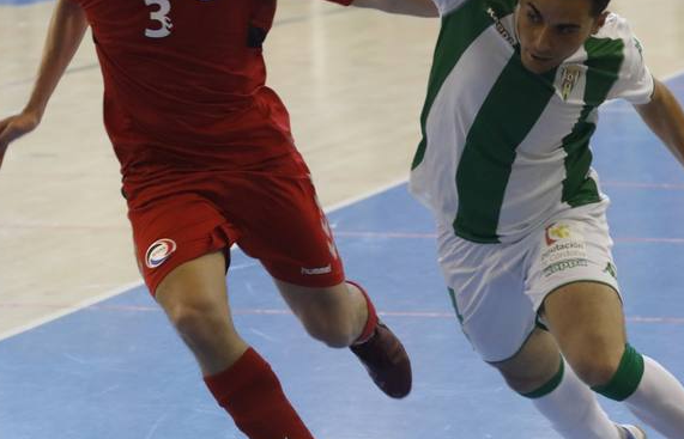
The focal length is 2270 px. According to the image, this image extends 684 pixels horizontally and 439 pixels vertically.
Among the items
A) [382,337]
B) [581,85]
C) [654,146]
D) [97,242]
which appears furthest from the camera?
[654,146]

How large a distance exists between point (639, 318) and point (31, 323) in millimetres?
2213

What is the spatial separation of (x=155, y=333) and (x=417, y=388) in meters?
1.22

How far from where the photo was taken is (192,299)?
5514 millimetres

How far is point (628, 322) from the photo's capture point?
26.7ft

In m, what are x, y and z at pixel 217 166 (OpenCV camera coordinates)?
(-0.32, -0.14, 5.89)

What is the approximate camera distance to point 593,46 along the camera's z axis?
552 centimetres

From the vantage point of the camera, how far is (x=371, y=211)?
10437 millimetres

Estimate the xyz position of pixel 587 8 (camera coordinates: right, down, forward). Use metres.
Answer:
(0.57, -0.49, 5.24)

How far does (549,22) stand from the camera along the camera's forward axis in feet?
17.4

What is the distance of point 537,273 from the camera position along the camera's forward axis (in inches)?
217

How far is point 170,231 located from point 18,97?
28.1 ft

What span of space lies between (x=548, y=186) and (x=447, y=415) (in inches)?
63.2

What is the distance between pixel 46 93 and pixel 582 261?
61.2 inches

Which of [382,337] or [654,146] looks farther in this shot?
[654,146]

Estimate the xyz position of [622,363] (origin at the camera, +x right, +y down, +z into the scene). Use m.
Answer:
(0.66, 0.34, 5.35)

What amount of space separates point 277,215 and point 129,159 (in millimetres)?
417

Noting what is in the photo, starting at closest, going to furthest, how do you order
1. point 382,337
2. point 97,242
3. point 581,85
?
1. point 581,85
2. point 382,337
3. point 97,242

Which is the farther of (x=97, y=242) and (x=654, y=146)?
(x=654, y=146)

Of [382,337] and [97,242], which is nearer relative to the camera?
[382,337]

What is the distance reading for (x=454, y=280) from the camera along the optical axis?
571 centimetres

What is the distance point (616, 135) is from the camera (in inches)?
498

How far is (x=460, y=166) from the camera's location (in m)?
5.63
